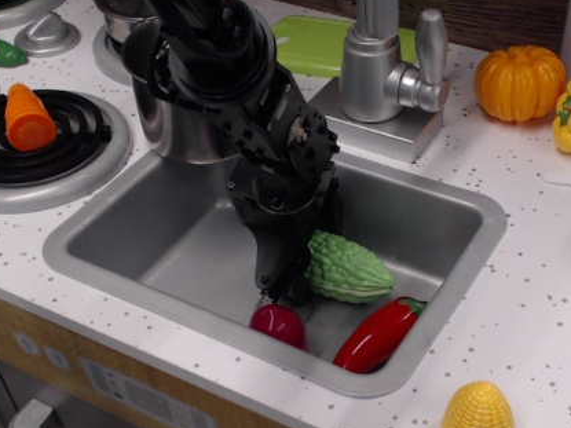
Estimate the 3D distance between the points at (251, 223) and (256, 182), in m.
0.054
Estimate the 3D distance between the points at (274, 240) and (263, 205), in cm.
4.5
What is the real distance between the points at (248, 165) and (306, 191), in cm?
4.3
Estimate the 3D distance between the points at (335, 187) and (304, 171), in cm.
12.1
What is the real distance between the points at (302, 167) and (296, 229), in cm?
7.1
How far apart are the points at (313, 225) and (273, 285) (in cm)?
4.8
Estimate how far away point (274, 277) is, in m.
0.527
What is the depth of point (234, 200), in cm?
51.8
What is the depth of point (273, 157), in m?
0.470
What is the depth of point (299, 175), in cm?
47.5
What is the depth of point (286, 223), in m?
0.515
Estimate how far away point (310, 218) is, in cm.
53.0
